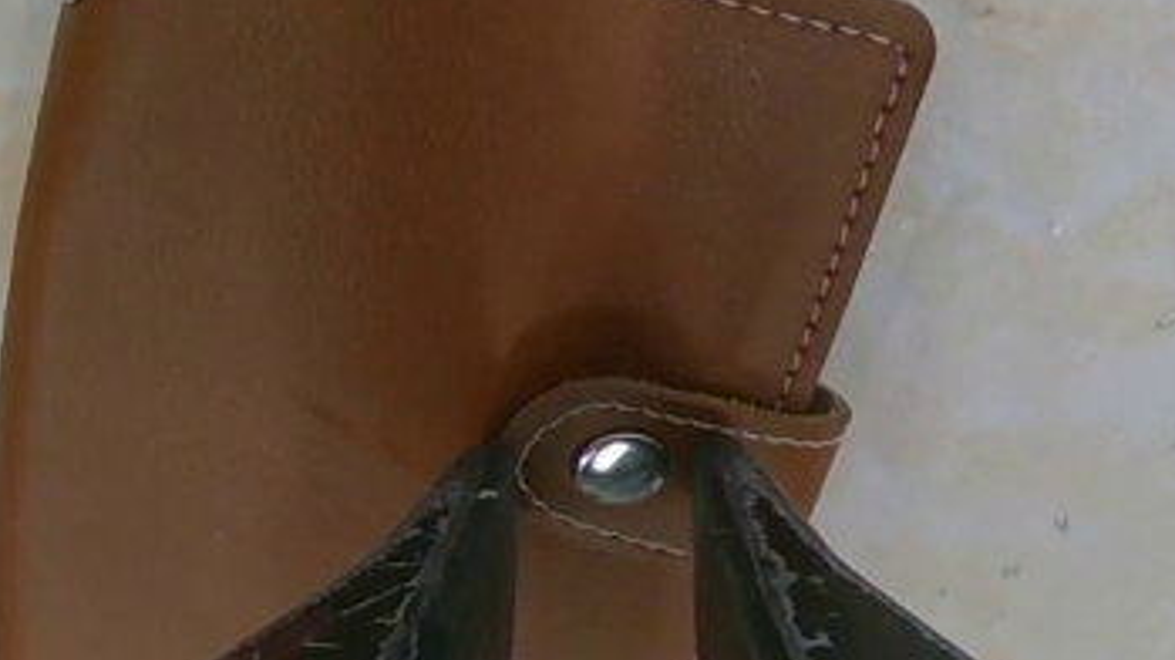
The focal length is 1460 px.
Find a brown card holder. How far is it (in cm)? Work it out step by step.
Location: (466, 139)
Endpoints: (16, 266), (825, 459)
Span in pixels = sqrt((825 - 16)^2 + (459 - 266)^2) = 832 px
True span ≈ 8.7 cm
Distance = focal length * true span / span in pixels = 1460 * 8.7 / 832 = 15.3 cm
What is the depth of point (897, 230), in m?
0.164
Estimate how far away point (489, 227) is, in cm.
14.6
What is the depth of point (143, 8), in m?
0.138
